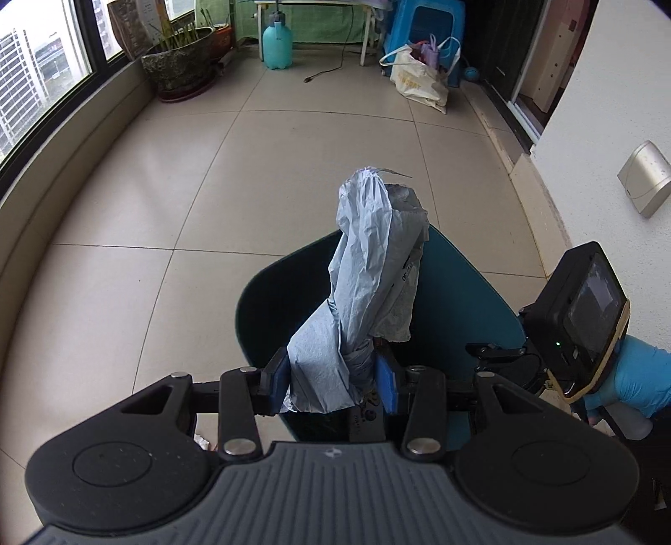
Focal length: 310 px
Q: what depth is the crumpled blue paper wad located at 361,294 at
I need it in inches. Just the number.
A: 5
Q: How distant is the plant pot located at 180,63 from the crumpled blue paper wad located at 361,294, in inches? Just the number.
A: 49
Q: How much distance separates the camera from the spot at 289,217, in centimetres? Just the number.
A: 68
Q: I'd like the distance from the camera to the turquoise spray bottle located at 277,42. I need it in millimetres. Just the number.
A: 1021
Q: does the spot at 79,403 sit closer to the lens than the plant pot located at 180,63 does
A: Yes.
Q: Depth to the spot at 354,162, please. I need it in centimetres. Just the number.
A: 80
